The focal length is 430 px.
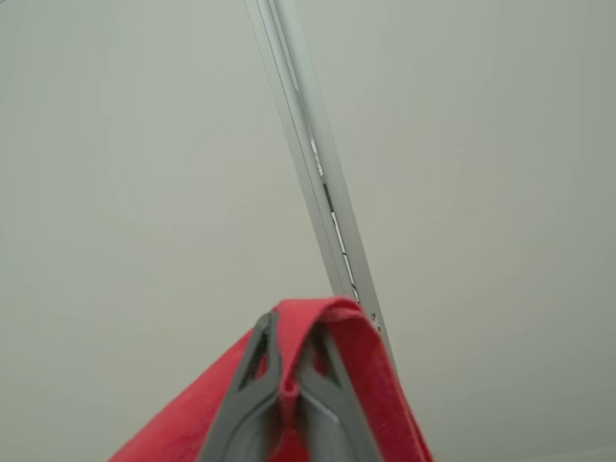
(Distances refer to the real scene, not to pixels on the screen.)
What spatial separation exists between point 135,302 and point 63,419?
32.8 cm

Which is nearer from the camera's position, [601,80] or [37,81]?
[601,80]

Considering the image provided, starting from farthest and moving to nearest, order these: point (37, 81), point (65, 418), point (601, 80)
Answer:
point (65, 418)
point (37, 81)
point (601, 80)

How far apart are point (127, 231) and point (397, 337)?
507 millimetres

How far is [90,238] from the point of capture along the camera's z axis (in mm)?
767

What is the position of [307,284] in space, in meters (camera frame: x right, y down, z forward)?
(0.000, 0.091, 0.732)

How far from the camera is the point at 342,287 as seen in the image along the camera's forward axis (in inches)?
28.35

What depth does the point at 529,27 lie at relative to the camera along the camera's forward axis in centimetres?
62.2

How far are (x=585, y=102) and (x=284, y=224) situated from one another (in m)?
0.467

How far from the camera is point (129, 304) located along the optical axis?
782mm

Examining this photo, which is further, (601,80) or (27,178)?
(27,178)

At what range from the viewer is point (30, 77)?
729 mm

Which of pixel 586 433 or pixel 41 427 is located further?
pixel 41 427

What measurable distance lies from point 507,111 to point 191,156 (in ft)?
1.613

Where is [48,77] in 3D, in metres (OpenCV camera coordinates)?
(-0.448, -0.267, 0.724)

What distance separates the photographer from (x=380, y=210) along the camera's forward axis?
70.4 centimetres

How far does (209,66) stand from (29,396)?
760mm

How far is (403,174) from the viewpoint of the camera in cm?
68.8

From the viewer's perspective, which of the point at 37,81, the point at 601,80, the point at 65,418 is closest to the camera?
the point at 601,80

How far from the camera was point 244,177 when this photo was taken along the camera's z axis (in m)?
0.716

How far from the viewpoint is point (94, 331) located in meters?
0.800

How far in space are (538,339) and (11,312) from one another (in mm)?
959

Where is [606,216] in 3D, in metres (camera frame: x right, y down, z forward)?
(0.426, -0.021, 0.629)
